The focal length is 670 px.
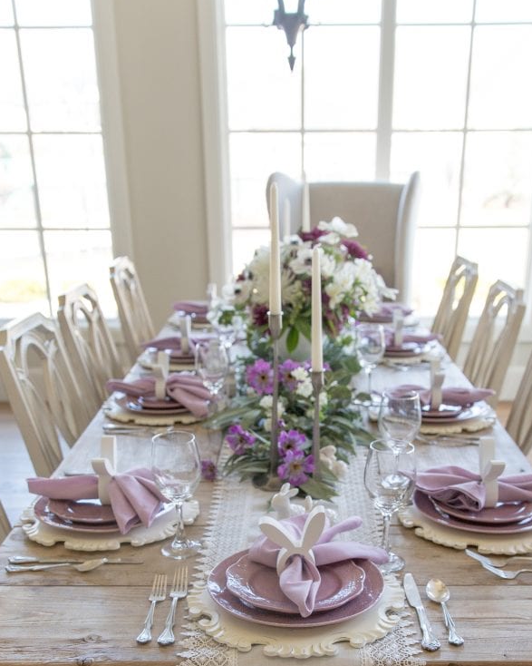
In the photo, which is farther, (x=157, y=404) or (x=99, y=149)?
(x=99, y=149)

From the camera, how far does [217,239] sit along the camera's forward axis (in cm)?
345

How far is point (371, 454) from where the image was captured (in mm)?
1066

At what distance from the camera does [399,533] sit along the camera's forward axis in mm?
1118

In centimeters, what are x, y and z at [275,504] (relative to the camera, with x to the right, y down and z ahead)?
(1, 27, 104)

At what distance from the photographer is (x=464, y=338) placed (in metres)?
3.56

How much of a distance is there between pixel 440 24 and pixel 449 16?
6cm

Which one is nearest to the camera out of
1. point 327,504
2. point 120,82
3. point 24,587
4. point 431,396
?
point 24,587

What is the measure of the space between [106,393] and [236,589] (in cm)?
130

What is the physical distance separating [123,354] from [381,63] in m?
1.98

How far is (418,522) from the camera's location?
1129mm

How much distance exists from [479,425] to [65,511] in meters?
0.91

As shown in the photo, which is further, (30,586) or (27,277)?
(27,277)

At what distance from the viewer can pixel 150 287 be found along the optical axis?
355 cm

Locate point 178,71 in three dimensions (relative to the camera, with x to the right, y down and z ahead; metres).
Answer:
(-0.41, -1.24, 3.30)

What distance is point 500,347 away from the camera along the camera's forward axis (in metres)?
1.94

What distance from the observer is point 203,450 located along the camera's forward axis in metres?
1.33

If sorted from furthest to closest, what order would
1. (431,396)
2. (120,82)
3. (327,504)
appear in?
(120,82)
(431,396)
(327,504)

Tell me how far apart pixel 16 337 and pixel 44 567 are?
0.78m

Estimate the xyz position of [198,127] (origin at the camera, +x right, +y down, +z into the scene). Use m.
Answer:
(-0.33, -1.00, 3.36)

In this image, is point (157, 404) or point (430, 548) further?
point (157, 404)

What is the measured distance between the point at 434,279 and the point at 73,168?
6.40 feet

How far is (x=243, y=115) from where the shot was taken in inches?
135
